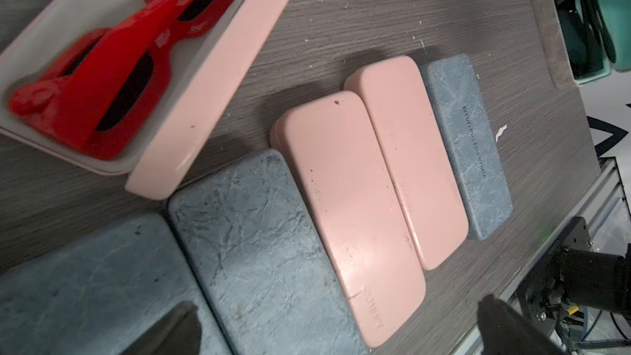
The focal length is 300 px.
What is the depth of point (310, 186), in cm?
18.6
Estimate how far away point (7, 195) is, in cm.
13.7
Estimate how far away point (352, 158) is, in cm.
20.5
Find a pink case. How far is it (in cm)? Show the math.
Location: (387, 84)
Endpoints: (375, 63), (455, 249)
Size in the image = sqrt((455 - 375)**2 + (249 - 63)**2) = 202 px
Physical size ~ 16.0 cm
Distance = focal length * physical size / size in the image = 300 * 16.0 / 202 = 23.8 cm
